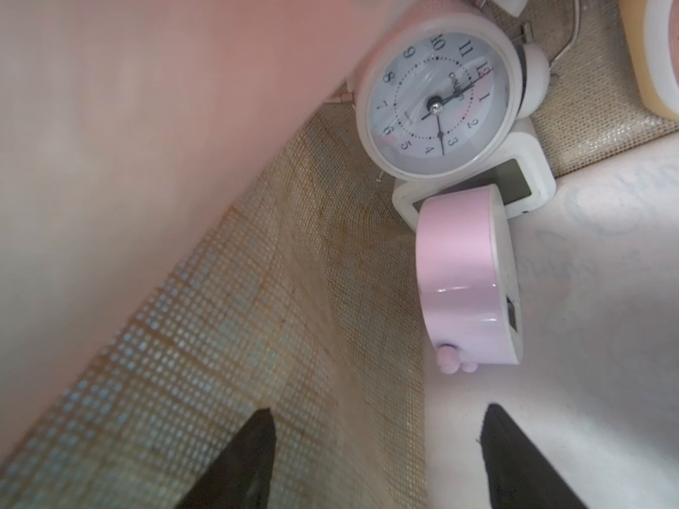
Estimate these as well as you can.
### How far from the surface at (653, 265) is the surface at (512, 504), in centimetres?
Roughly 14.2 cm in a straight line.

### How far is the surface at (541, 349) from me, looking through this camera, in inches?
Approximately 6.7 in.

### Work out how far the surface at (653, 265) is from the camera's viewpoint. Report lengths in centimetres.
It's about 15.0 cm away.

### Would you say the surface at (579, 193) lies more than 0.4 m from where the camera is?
No

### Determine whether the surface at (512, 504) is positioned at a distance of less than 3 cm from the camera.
No

